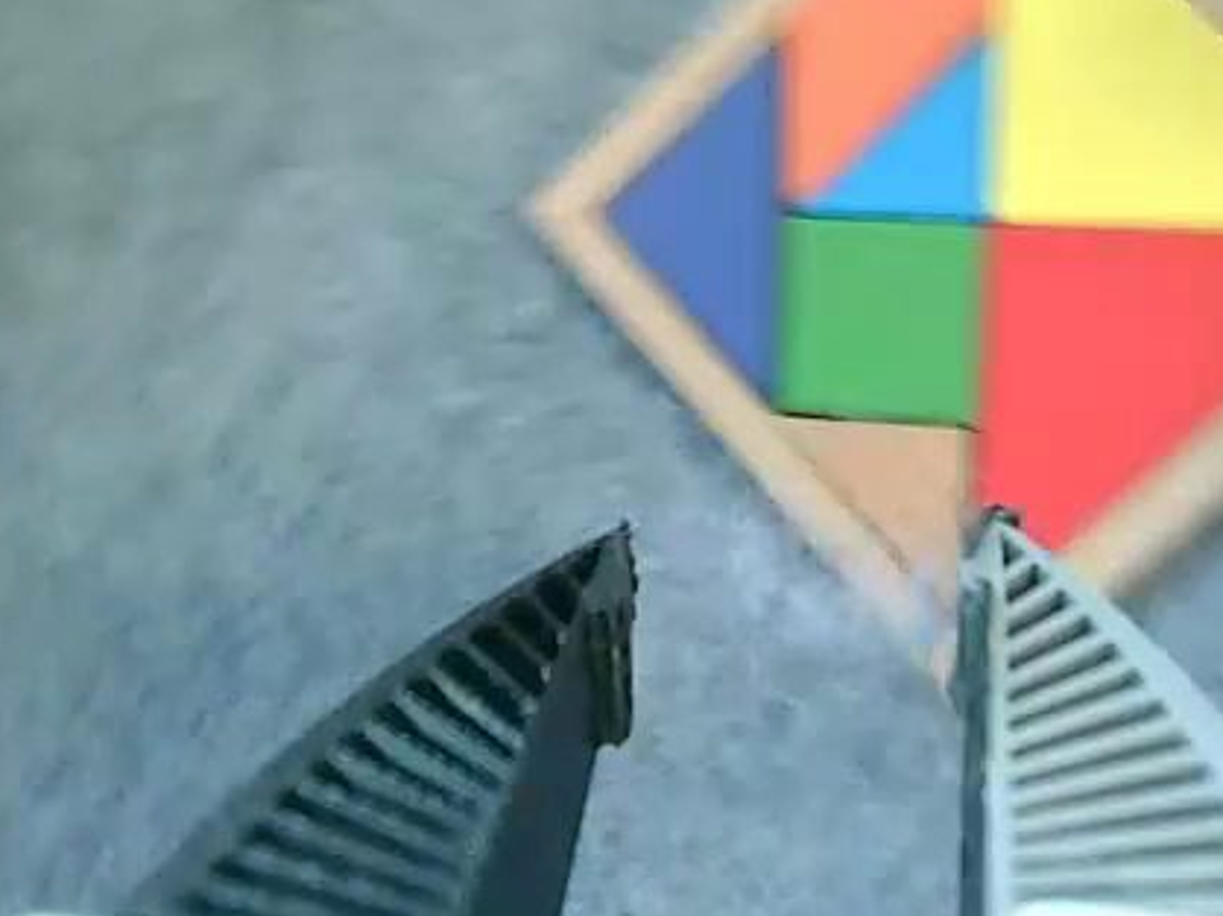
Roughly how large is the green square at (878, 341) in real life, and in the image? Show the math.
Real size ≈ 3.5 cm
Endpoints: (875, 417), (883, 224)
Apparent size = √((883 - 875)² + (417 - 224)²) = 193 px
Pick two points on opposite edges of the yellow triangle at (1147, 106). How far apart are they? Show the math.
Real size ≈ 4.5 cm
Endpoints: (1035, 224), (1219, 31)
Apparent size = √((1219 - 1035)² + (224 - 31)²) = 267 px
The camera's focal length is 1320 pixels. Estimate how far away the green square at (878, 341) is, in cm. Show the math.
Depth = focal length · real size / apparent size = 1320 · 3.5 / 193 = 23.9 cm
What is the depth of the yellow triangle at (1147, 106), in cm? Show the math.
Depth = focal length · real size / apparent size = 1320 · 4.5 / 267 = 22.2 cm
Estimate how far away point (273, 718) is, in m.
0.268
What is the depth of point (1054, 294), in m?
0.229
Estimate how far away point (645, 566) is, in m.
0.252
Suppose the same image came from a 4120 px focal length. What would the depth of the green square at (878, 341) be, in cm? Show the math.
Depth = focal length · real size / apparent size = 4120 · 3.5 / 193 = 74.7 cm
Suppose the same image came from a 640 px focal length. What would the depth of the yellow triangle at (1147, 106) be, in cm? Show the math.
Depth = focal length · real size / apparent size = 640 · 4.5 / 267 = 10.8 cm
